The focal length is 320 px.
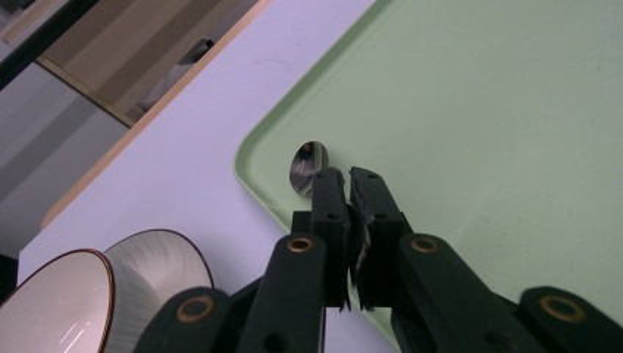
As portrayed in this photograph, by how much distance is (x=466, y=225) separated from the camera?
0.15 m

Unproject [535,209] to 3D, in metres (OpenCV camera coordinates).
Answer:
(0.101, 0.015, 0.144)

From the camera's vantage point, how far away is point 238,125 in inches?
11.80

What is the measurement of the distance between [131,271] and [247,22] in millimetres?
415

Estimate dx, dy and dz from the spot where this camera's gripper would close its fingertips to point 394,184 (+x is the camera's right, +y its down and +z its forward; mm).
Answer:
(38, -3, 72)

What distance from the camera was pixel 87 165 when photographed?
49.71 inches

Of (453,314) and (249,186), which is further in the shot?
(249,186)

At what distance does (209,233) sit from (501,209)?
0.19 metres

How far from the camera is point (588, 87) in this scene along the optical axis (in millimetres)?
161

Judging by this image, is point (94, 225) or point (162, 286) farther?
point (94, 225)

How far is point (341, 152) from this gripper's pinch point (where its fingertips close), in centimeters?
10.8

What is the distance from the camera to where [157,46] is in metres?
1.29

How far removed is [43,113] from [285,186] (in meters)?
1.31

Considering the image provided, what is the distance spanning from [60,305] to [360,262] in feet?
0.65

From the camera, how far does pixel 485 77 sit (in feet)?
0.64

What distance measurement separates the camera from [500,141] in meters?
0.17

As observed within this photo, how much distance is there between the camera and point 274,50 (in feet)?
1.13

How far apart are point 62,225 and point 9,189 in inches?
44.25

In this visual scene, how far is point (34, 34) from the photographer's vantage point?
2.674 ft

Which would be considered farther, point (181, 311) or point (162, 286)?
point (162, 286)

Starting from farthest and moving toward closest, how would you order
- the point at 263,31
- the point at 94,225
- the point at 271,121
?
1. the point at 263,31
2. the point at 94,225
3. the point at 271,121

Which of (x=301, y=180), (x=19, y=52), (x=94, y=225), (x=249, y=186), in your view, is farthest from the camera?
(x=19, y=52)

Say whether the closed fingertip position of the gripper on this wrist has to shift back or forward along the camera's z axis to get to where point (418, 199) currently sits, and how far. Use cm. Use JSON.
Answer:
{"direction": "forward", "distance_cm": 6.0}

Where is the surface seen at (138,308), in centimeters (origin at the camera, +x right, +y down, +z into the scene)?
(-8.2, 6.2, 15.0)

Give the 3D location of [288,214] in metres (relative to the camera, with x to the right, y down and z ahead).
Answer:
(-0.015, 0.024, 0.210)

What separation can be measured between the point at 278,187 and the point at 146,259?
0.358 feet

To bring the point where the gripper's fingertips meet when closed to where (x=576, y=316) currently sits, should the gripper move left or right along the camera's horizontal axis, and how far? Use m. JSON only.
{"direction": "right", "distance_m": 0.035}
